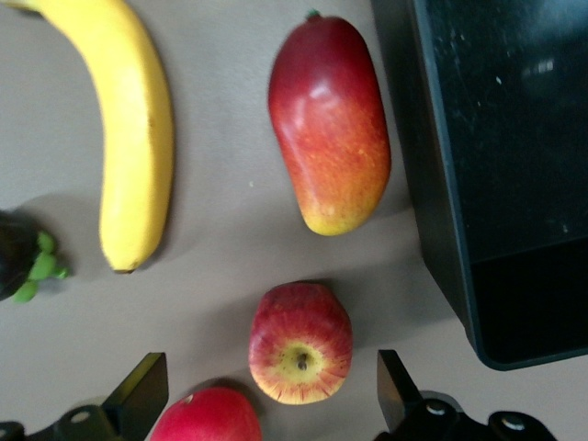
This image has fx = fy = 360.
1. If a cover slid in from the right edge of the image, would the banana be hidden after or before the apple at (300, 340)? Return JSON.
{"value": "after"}
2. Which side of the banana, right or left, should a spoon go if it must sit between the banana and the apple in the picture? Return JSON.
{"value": "right"}
